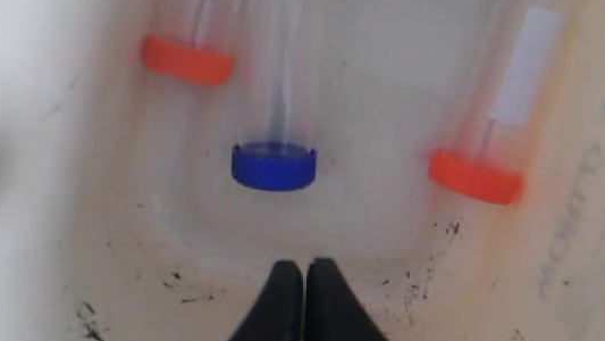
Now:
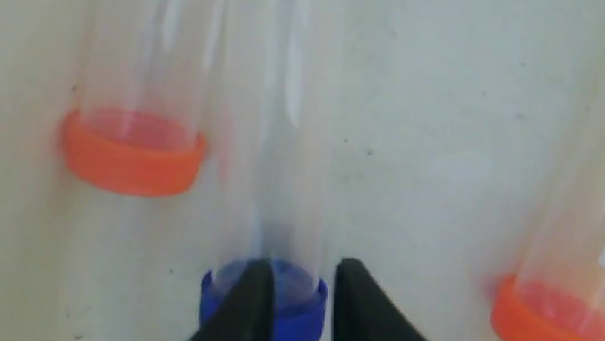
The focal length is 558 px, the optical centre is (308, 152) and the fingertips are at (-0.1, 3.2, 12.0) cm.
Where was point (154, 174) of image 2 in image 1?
[204, 65]
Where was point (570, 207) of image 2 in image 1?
[477, 89]
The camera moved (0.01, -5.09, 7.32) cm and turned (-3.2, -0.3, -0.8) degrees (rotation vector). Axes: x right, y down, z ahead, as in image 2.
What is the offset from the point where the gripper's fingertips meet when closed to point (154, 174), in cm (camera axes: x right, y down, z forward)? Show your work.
In image 1: (204, 65)
Lens distortion: small
Corrected for the turn = (204, 65) rotated by (3.2, 0.3, 0.8) degrees = (207, 31)
Shift in y = 31 - 174 = -143 px
Pixels from centre = 31 - 152 = -121 px
Depth = (focal length * move down - pixels from centre * move ahead) / shift = (558 * (-5.09) - (-121) * 7.32) / (-143) = (-2840.22 - (-885.72)) / (-143) = -1954.5 / (-143) = 13.7 cm
Right of the camera = (x - centre x) * depth / focal length = (154 - 308) * 13.7 / 558 = -3.8 cm
Down from the camera = (y - centre y) * depth / focal length = (174 - 152) * 13.7 / 558 = 0.5 cm
From the fingertips = (right, down, depth) - fingertips = (-3.8, 0.5, 13.7) - (-0.1, 3.2, 12.0) = (-3.7, -2.7, 1.7) cm
Between the fingers? no
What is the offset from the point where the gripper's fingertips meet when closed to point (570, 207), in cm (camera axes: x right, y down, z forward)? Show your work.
In image 1: (477, 89)
Lens distortion: small
Corrected for the turn = (477, 89) rotated by (3.2, 0.3, 0.8) degrees = (483, 59)
Shift in y = 59 - 207 = -148 px
Pixels from centre = 59 - 152 = -93 px
Depth = (focal length * move down - pixels from centre * move ahead) / shift = (558 * (-5.09) - (-93) * 7.32) / (-148) = (-2840.22 - (-680.76)) / (-148) = -2159.46 / (-148) = 14.6 cm
Right of the camera = (x - centre x) * depth / focal length = (570 - 308) * 14.6 / 558 = 6.9 cm
Down from the camera = (y - centre y) * depth / focal length = (207 - 152) * 14.6 / 558 = 1.4 cm
From the fingertips = (right, down, depth) - fingertips = (6.9, 1.4, 14.6) - (-0.1, 3.2, 12.0) = (7.0, -1.8, 2.6) cm
Between the fingers? no
